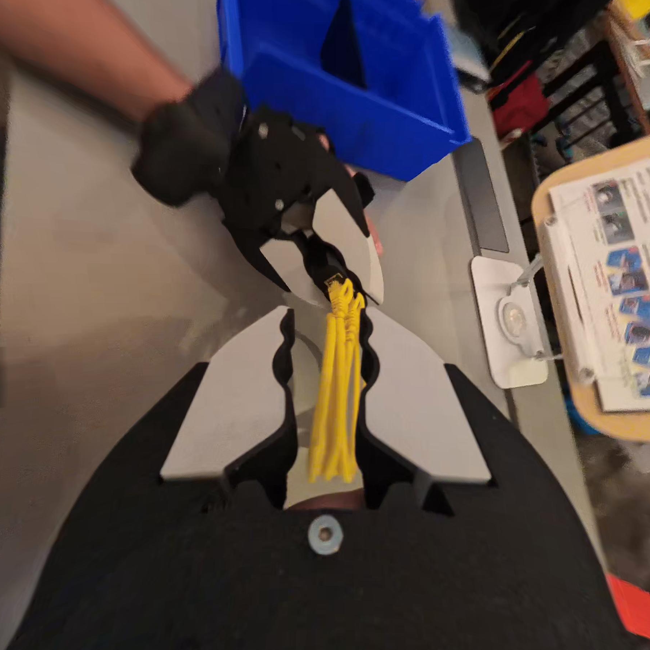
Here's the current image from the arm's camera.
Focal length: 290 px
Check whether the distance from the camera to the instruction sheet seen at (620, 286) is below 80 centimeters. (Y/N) Y
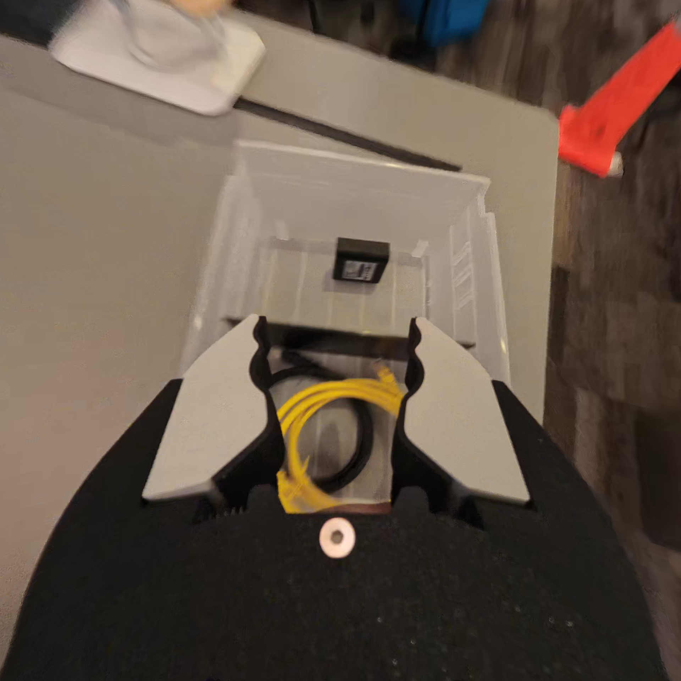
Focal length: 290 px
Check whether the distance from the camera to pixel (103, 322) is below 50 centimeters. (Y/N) Y
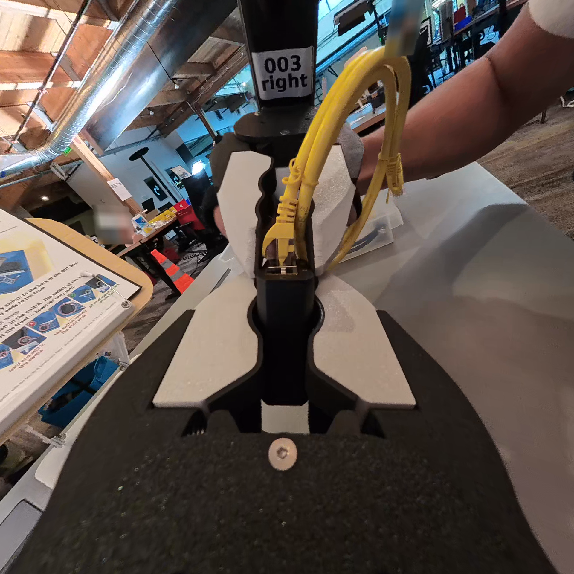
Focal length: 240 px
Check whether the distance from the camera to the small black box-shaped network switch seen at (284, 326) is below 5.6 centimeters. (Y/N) N
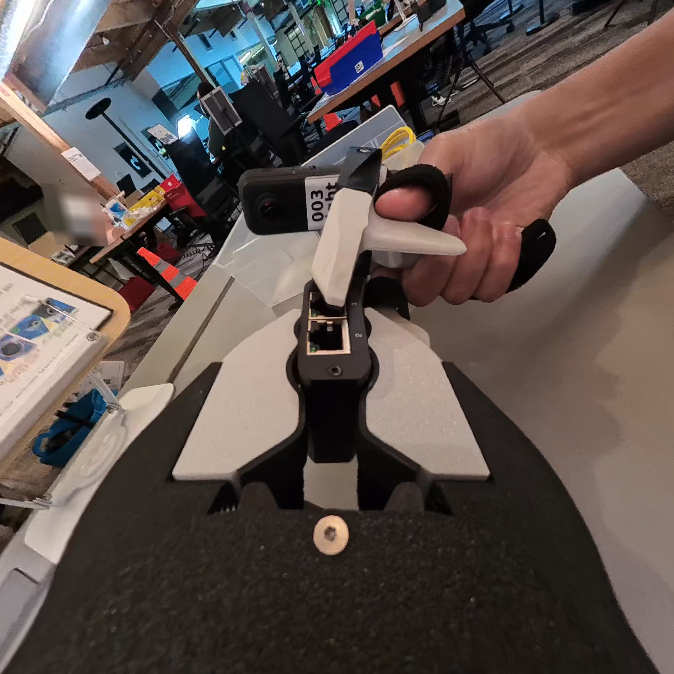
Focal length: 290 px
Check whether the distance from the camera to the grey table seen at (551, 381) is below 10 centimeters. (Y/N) N
